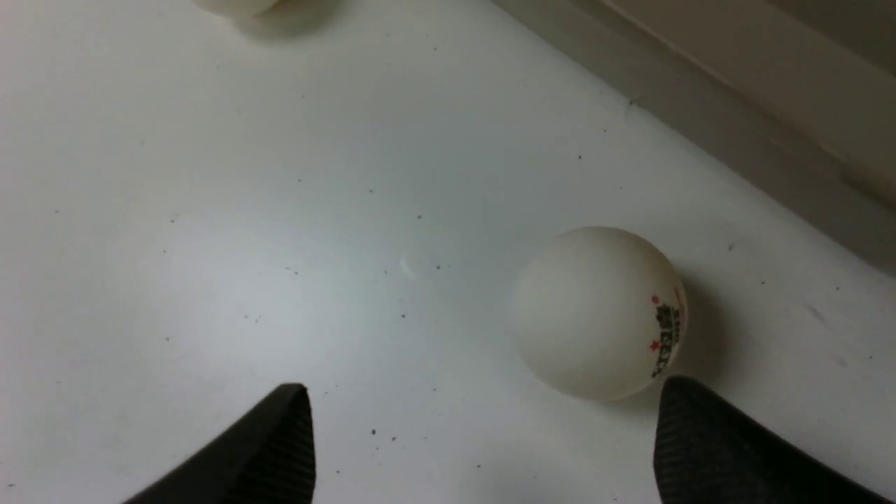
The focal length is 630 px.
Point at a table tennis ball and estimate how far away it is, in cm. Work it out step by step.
Position in the image: (599, 312)
Edge pixels: (517, 279), (678, 346)
Apparent span = √((678 − 517)² + (346 − 279)²) = 174 px
Real span ≈ 4.0 cm
Distance = focal length × real span ÷ apparent span = 630 × 4.0 ÷ 174 = 14.5 cm
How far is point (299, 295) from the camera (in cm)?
18.9
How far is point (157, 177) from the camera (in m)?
0.208
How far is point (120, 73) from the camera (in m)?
0.224
